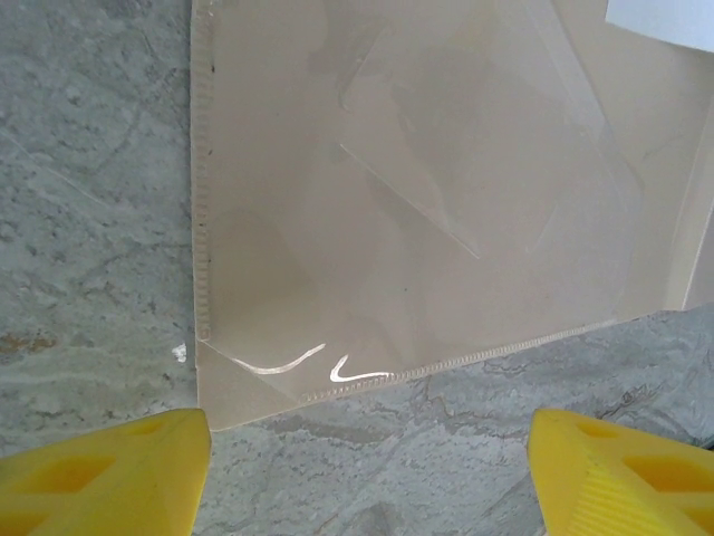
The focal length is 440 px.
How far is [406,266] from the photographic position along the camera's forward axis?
0.430ft

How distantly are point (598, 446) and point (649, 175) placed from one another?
0.165m

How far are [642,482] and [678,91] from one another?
0.189 meters

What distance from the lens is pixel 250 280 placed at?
0.106m

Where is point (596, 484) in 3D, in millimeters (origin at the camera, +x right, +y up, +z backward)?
(36, -33, -67)

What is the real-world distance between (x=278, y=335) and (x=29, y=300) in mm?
53

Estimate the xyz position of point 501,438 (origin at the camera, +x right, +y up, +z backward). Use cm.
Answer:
(6.0, -7.3, -18.8)

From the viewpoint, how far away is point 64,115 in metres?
0.079

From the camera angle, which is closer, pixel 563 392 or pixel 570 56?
pixel 570 56

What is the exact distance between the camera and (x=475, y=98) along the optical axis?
127 mm

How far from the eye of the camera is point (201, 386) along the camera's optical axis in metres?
0.106

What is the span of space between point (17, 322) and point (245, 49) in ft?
0.232

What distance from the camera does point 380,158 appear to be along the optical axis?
4.58 inches

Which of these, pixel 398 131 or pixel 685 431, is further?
pixel 685 431

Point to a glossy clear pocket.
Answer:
(469, 146)

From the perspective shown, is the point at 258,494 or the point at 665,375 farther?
the point at 665,375

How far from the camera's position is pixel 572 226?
0.171 meters

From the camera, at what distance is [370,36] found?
0.345 ft
